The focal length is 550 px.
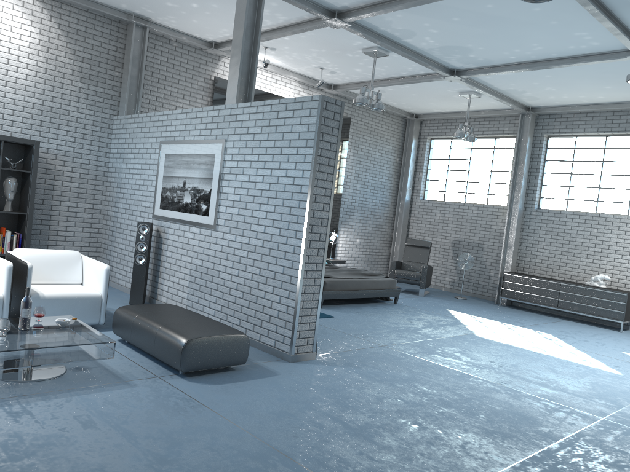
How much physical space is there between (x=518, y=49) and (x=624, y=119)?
11.9ft

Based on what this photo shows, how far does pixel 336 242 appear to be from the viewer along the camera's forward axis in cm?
1119

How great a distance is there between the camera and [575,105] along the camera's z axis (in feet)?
33.6

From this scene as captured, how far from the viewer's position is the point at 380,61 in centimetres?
892

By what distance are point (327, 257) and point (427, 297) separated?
84.8 inches

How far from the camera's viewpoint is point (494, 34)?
7104mm

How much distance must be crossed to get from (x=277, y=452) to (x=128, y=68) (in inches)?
259

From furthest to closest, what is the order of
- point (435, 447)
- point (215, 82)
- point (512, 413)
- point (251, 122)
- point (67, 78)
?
point (215, 82), point (67, 78), point (251, 122), point (512, 413), point (435, 447)

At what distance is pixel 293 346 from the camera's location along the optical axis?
5099 mm

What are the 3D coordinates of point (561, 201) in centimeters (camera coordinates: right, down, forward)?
(487, -67, 1078)

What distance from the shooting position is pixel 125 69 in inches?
318

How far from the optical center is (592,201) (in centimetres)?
1036

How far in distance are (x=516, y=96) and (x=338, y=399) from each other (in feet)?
26.0

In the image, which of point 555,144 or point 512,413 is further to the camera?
point 555,144

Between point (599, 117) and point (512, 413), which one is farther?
point (599, 117)

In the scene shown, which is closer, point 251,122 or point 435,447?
point 435,447

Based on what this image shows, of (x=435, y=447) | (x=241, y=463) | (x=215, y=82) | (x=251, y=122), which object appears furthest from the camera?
(x=215, y=82)

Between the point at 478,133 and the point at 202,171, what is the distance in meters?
7.58

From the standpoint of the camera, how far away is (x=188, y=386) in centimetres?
413

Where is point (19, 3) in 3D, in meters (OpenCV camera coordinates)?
(-3.89, -3.06, 7.19)

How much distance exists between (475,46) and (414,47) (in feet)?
2.88

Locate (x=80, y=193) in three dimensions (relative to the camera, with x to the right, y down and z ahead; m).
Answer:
(-3.44, -0.63, 8.01)

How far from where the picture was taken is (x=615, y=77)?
27.4ft
